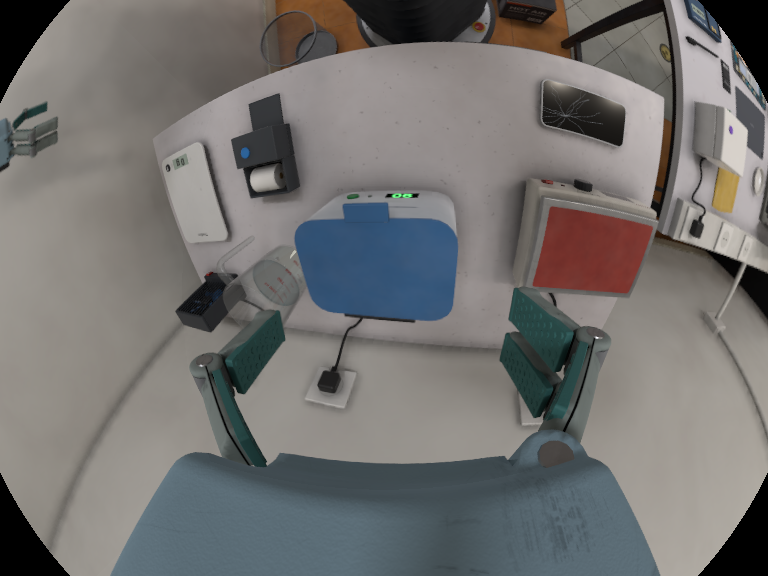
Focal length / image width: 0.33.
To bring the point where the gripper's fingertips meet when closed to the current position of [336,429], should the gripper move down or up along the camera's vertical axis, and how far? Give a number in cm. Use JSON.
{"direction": "down", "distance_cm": 22.7}

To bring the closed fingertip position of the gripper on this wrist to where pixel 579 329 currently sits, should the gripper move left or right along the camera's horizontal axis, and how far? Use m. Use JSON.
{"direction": "right", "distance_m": 0.066}

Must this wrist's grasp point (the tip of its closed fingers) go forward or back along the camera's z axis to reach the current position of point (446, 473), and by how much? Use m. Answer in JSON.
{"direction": "back", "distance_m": 0.094}

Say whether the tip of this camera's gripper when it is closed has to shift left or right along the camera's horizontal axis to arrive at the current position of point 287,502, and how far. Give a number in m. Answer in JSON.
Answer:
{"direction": "left", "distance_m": 0.019}

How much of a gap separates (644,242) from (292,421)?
656mm

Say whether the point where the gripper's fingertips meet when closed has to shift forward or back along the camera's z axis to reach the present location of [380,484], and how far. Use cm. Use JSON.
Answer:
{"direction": "back", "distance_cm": 9.6}

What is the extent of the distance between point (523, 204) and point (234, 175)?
49.9 centimetres

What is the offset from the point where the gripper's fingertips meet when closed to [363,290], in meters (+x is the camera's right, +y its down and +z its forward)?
(-0.032, -0.017, 0.197)

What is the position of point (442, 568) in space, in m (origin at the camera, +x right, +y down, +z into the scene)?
(0.007, 0.033, 0.017)

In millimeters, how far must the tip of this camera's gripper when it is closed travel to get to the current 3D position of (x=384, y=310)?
210

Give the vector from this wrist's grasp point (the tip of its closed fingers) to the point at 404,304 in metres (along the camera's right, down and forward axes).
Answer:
(0.021, 0.001, 0.196)

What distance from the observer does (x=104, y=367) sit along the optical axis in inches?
14.13

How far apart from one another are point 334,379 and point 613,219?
519 mm

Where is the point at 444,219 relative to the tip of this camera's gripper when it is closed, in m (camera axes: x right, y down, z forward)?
(0.060, -0.094, 0.137)

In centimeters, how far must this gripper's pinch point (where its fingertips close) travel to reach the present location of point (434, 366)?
40.3

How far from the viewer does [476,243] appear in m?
0.384

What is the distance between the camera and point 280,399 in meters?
0.450

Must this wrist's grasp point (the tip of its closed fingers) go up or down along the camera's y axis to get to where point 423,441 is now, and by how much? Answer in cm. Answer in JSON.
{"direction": "down", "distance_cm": 23.3}

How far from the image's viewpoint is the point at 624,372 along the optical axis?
1.253ft

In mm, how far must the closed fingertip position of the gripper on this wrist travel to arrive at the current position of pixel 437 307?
198
